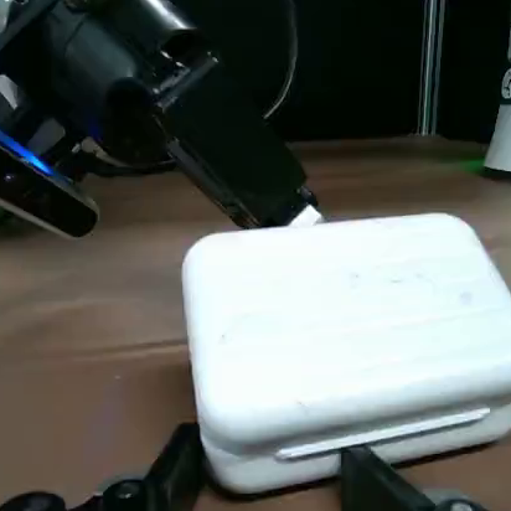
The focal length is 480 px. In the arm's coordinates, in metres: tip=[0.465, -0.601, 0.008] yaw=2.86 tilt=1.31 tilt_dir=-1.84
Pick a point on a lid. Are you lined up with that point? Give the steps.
Lid: at (330, 328)
Going straight down, the gripper lands at: (278, 448)
Offset right in the picture ≈ 0.017 m
Offset up in the picture ≈ 0.008 m
Picture right, in the arm's axes = (cos(yaw), sin(yaw)) = (cos(2.86), sin(2.86)) = (-0.961, 0.278)
Picture up, in the arm's axes = (-sin(yaw), cos(yaw)) = (-0.278, -0.961)
Move = offset right × picture right + offset up × picture up = 0.017 × (-0.961, 0.278) + 0.008 × (-0.278, -0.961) = (-0.019, -0.003) m
Goal = tip + move = (0.465, -0.601) + (-0.019, -0.003) = (0.446, -0.604) m
Distance to move = √((-0.019)² + (-0.003)²) = 0.019 m
Lined up (within 0.02 m)? 0.019 < 0.02, so yes
